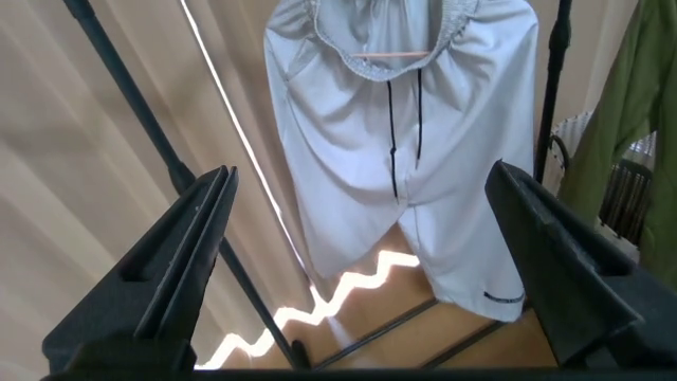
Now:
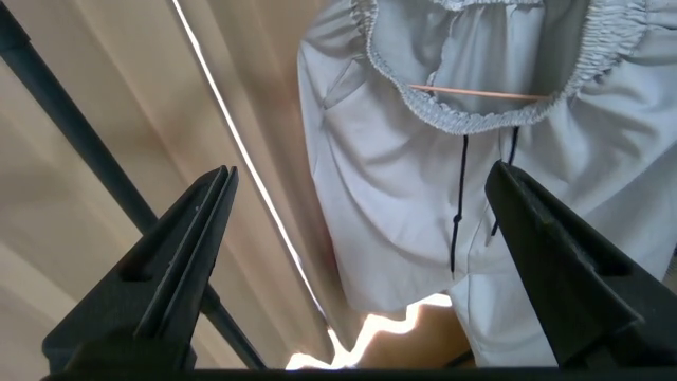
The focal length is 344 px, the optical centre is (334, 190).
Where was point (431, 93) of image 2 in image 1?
[364, 59]
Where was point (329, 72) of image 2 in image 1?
[289, 51]
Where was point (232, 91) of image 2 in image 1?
[222, 69]
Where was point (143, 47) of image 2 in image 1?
[154, 34]
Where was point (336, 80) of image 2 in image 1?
[295, 57]
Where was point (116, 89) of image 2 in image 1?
[134, 67]
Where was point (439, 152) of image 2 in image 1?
[376, 103]
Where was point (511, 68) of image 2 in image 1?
[413, 34]
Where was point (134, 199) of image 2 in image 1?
[156, 130]
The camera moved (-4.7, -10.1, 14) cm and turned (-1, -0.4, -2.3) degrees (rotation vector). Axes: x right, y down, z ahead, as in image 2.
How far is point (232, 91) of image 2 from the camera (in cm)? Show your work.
Match in image 1: (222, 69)
Lens distortion: small
With the camera's turn undone = (222, 69) rotated by (1, 0.4, 2.3) degrees = (229, 58)
Shift in y = 58 - 91 = -33 px
Pixels from centre = 58 - 190 = -132 px
Depth = (focal length × move down - pixels from centre × move ahead) / shift = (344 × (-10.1) - (-132) × 14) / (-33) = (-3474.4 - (-1848)) / (-33) = -1626.4 / (-33) = 49.3 cm
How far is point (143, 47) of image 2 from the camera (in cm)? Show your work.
Match in image 1: (154, 34)
Lens distortion: small
With the camera's turn undone = (154, 34) rotated by (1, 0.4, 2.3) degrees = (162, 20)
Shift in y = 20 - 47 = -27 px
Pixels from centre = 20 - 190 = -170 px
Depth = (focal length × move down - pixels from centre × move ahead) / shift = (344 × (-10.1) - (-170) × 14) / (-27) = (-3474.4 - (-2380)) / (-27) = -1094.4 / (-27) = 40.5 cm
